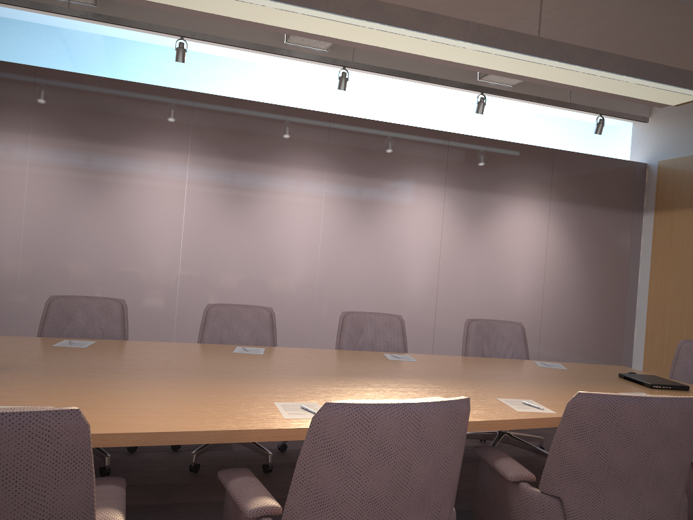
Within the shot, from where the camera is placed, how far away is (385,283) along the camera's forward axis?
7.26 metres

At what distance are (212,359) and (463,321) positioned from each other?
5.03m

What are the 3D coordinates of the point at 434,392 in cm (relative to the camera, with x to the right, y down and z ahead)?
(39, 59, 268)

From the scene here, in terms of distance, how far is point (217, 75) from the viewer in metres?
6.93

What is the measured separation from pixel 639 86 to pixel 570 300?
5.20 meters

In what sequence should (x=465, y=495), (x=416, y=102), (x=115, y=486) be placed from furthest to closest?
(x=416, y=102), (x=465, y=495), (x=115, y=486)

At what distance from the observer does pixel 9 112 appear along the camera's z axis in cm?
599

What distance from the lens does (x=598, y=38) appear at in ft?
14.6

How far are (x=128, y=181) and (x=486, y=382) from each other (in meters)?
4.71

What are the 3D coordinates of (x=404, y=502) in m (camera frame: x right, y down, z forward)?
(0.15, 0.64, 1.58)

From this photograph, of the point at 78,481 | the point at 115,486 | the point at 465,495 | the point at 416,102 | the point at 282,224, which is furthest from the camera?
the point at 416,102

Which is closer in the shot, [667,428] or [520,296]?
[667,428]

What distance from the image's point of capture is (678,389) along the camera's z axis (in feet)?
10.6

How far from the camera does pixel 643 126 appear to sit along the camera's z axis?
28.1 ft

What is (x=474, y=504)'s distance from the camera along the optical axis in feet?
7.80

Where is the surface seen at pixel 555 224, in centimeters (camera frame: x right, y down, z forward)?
(279, -47, 801)

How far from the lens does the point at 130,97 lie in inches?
250

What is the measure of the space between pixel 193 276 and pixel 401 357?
3583 millimetres

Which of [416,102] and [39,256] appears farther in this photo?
[416,102]

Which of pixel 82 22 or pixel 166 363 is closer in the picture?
pixel 166 363

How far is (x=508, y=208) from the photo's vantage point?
25.5 ft

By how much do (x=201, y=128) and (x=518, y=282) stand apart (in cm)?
440

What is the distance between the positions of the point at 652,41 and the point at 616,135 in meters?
4.60
